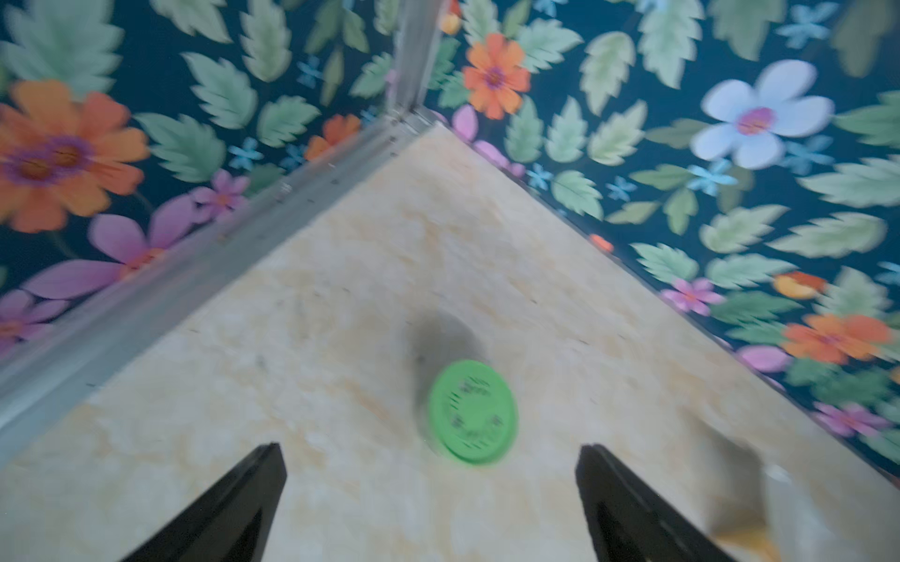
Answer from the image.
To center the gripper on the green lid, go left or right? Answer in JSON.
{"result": "right"}
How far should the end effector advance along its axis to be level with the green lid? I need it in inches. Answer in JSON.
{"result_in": 4.0}
